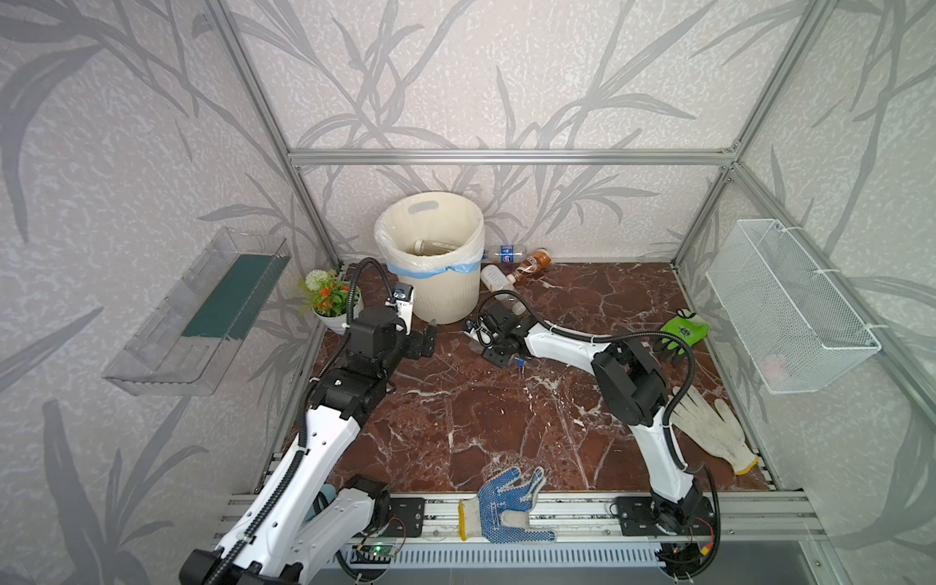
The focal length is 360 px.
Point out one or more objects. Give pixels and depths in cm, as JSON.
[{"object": "white bin liner bag", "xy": [417, 235], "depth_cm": 107.1}]
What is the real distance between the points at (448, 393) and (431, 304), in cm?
24.3
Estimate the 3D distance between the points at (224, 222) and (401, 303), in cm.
46.5
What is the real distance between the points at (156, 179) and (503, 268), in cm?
87.3
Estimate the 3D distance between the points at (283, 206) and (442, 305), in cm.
51.6
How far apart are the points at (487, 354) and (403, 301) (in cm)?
33.2
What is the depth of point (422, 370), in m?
0.979
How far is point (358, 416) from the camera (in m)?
0.504
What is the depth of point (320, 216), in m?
1.116
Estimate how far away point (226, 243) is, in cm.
77.7
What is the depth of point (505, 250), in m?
1.209
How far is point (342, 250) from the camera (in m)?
1.242
